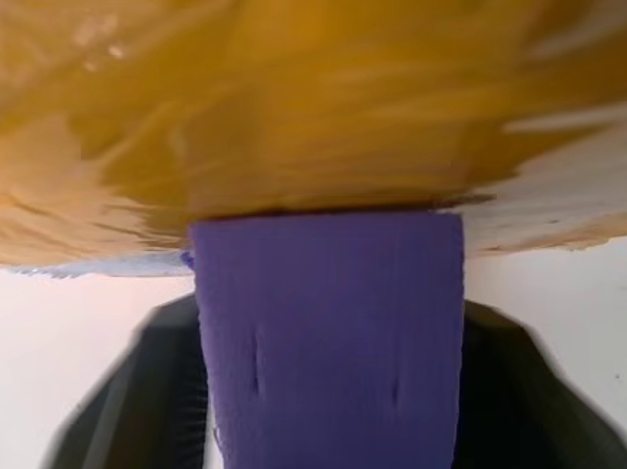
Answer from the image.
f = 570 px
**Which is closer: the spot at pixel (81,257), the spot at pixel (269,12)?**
The spot at pixel (269,12)

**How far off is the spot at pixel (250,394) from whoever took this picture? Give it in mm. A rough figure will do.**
Approx. 64 millimetres

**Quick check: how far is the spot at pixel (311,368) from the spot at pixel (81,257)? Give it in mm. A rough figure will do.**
Approx. 41 millimetres

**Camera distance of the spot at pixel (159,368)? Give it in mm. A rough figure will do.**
Approx. 73 millimetres

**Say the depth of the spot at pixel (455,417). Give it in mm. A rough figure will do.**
Approx. 65 millimetres

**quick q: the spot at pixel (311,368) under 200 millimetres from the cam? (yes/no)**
Yes

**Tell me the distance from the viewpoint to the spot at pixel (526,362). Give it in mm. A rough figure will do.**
Approx. 74 millimetres

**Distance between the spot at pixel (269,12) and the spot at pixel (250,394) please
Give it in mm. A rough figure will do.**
Approx. 41 millimetres

